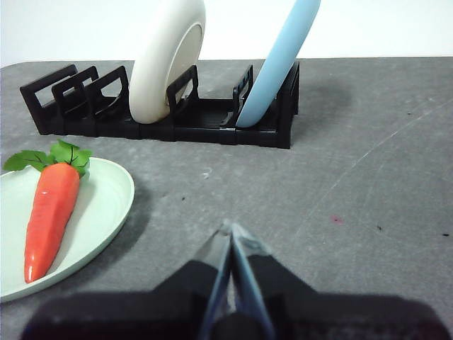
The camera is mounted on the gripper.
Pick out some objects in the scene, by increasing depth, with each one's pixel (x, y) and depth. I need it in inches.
orange toy carrot: [56, 190]; 12.5 in
blue plate: [281, 58]; 13.0 in
white plate: [105, 198]; 13.8 in
white plate: [172, 42]; 14.7 in
black dish rack: [66, 100]; 19.8 in

